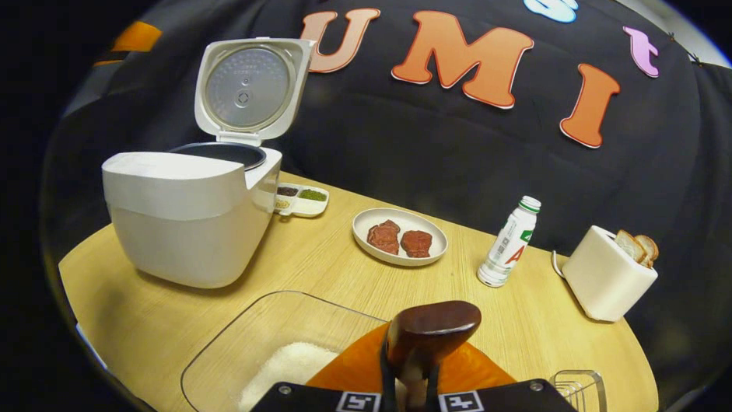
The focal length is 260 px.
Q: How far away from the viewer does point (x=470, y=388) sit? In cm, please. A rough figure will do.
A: 6 centimeters, roughly.
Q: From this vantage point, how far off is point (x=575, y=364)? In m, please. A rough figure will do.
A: Around 0.20 meters.
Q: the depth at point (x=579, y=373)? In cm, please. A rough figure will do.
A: About 18 centimeters from the camera.
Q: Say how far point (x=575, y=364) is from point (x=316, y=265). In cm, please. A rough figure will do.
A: approx 47 centimeters
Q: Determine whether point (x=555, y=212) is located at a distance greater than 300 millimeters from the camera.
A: yes
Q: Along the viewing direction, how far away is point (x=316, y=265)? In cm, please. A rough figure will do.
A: Its depth is about 40 centimeters.
